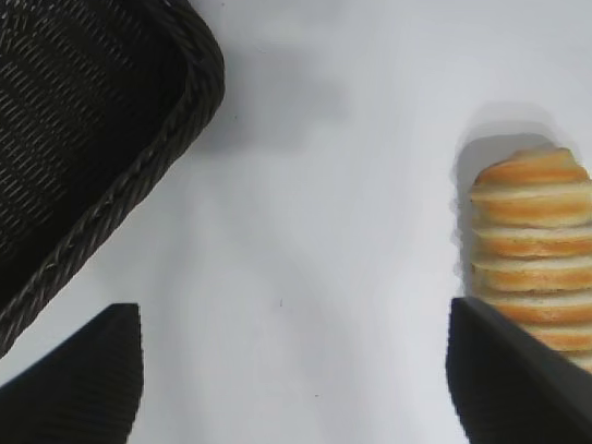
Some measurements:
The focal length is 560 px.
1. Which is the closer of the two, the point at (315,128) or the point at (578,387)?
the point at (578,387)
2. More than 80 cm between the camera and the point at (383,278)? True or false?
false
3. How far are the point at (578,387) and the point at (476,10) from each other?
27.9 cm
